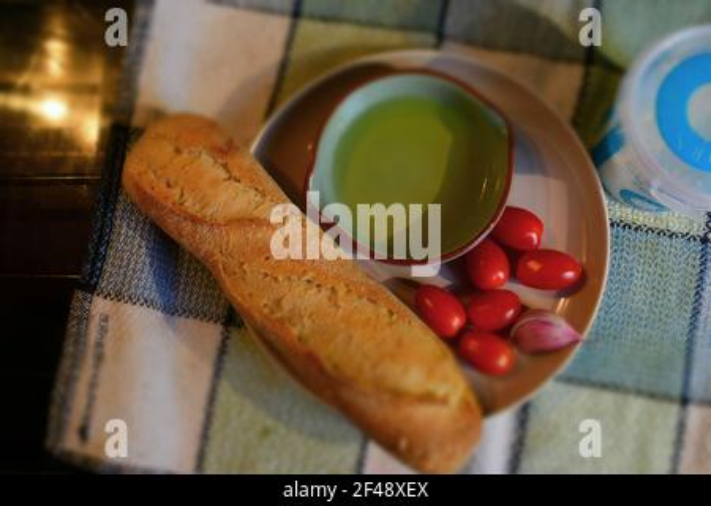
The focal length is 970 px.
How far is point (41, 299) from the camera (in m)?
0.541
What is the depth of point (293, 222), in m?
0.495
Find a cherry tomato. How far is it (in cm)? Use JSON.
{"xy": [549, 269], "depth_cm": 50.5}
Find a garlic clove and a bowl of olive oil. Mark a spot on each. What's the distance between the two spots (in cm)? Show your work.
Garlic clove: at (542, 332), depth ≈ 49.4 cm
Bowl of olive oil: at (413, 166), depth ≈ 52.5 cm
Gap across the image ≈ 10.8 cm
Depth gap = 52.5 − 49.4 = 3.1 cm
Straight-line distance = √(gap across the image² + depth gap²) = √(10.8² + 3.1²) = 11.2 cm
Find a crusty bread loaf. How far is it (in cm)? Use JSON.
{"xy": [304, 298], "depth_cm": 48.5}
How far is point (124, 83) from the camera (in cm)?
55.1
